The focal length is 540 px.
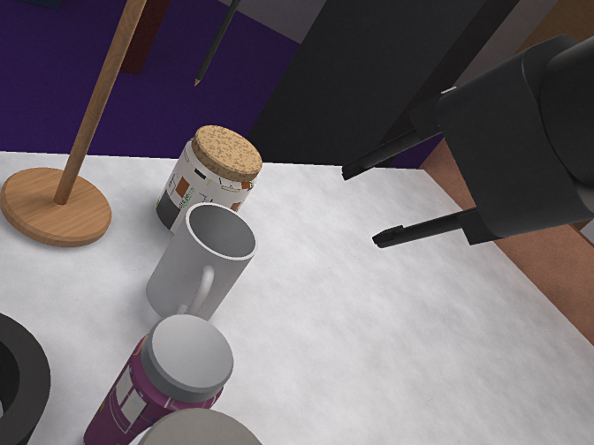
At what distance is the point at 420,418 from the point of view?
58.1 centimetres

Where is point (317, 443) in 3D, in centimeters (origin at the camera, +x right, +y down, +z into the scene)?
(1.9, 19.9, 48.5)

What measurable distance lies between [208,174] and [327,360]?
23.1 centimetres

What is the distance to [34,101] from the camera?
1.729 metres

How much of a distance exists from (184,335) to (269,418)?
0.615ft

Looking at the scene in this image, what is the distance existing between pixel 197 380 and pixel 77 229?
10.06 inches

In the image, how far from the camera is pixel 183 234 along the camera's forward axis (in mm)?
458

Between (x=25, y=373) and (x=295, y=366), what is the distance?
0.875 feet

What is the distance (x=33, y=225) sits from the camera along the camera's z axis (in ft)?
1.559

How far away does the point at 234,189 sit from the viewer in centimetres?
54.8

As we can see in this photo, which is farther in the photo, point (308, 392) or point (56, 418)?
point (308, 392)

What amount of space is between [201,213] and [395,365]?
0.295 meters

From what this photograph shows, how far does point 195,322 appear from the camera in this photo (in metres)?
0.339

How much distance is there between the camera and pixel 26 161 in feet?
1.804

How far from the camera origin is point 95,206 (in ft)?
1.751

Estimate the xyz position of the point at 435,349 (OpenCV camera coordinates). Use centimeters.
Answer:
(17.6, 16.1, 69.0)

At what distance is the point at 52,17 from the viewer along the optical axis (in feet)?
7.205

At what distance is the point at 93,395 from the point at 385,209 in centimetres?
61.1

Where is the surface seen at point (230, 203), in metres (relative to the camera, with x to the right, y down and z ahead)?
(-0.069, -0.020, 0.561)
